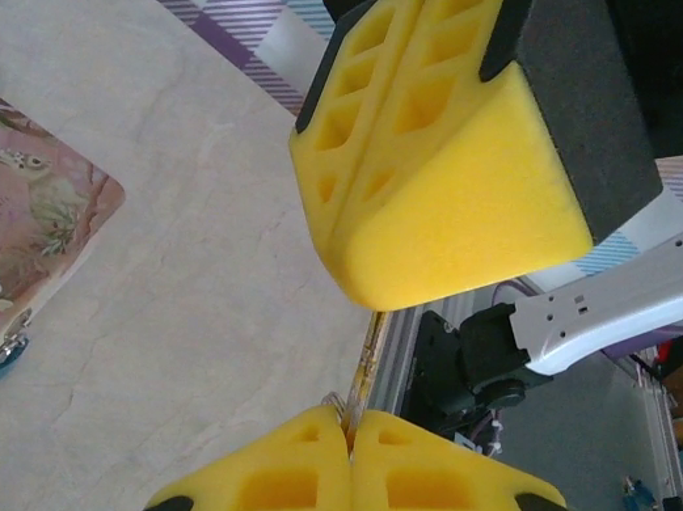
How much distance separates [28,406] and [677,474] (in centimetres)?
95.1

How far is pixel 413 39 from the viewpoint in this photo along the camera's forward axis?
9.2 cm

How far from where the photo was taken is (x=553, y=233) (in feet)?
0.26

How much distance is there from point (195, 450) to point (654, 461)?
767 mm

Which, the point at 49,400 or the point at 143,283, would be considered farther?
the point at 143,283

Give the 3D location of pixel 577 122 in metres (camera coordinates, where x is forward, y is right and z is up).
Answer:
(0.077, 0.036, 0.020)

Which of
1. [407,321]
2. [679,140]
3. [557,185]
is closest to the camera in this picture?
[557,185]

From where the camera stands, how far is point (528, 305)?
0.47 metres

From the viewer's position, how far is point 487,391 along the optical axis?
1.604 feet

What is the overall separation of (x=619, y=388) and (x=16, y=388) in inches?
34.49

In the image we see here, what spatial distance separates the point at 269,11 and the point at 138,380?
50.8cm

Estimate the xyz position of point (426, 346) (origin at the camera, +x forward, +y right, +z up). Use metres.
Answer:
(0.610, 0.101, -0.108)

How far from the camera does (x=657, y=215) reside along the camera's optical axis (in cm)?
71.6

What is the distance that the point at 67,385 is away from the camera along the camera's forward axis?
14.51 inches

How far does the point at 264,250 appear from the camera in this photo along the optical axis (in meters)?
0.54

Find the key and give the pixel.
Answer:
(334, 402)

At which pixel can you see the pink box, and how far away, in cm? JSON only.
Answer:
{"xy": [15, 218], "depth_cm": 31.7}

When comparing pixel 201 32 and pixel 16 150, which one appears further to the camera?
pixel 201 32

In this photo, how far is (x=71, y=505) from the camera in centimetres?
33.7
